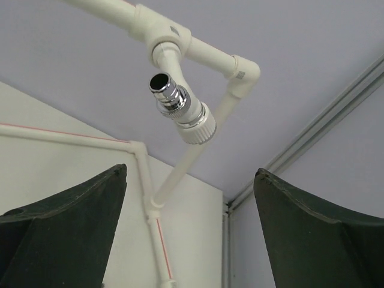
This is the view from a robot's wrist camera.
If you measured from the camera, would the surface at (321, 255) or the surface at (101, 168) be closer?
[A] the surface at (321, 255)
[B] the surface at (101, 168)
[A] the surface at (321, 255)
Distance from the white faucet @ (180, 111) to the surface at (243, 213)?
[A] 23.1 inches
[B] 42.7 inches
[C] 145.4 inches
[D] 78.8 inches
[A] 23.1 inches
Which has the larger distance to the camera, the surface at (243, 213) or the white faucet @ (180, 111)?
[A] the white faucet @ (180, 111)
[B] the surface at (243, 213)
[B] the surface at (243, 213)
